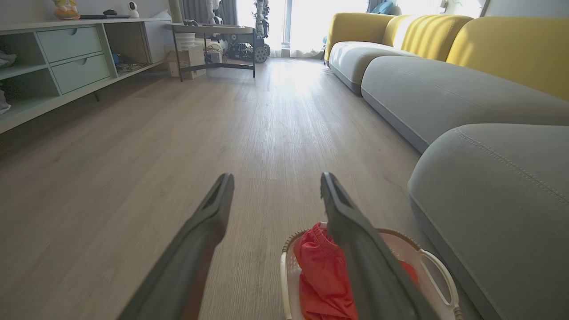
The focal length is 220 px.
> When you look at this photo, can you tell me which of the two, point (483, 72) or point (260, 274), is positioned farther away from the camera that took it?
Point (483, 72).
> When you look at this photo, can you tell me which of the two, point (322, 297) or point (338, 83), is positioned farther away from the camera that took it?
Point (338, 83).
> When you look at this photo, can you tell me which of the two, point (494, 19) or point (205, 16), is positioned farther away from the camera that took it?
Point (205, 16).
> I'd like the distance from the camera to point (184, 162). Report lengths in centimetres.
95.2 cm.
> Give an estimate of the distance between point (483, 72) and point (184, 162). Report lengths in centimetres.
162.4 cm.
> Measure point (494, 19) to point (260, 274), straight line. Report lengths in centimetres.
194.4 cm.
